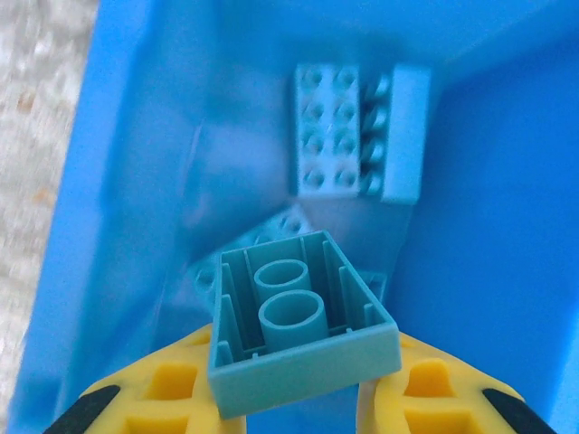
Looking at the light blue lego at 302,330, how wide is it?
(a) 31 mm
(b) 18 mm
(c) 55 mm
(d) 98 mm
(a) 31 mm
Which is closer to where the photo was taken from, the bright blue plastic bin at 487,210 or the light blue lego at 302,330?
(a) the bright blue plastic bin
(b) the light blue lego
(b) the light blue lego
